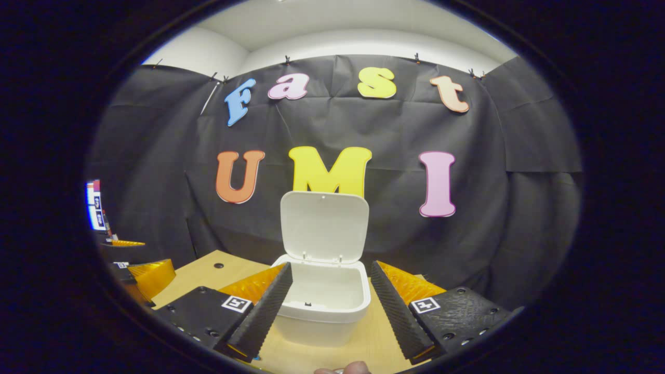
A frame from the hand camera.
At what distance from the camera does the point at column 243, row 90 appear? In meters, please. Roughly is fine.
Roughly 0.74 meters.

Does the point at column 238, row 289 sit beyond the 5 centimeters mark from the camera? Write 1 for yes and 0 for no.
1

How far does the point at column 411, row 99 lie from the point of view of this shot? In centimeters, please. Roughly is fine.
Somewhere near 60 centimeters.

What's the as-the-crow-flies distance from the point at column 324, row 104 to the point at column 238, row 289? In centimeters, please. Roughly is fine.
It comes to 82 centimeters.

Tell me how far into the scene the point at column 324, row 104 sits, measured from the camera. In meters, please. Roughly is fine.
Roughly 0.68 meters from the viewpoint.

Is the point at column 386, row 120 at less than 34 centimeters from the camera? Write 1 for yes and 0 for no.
0

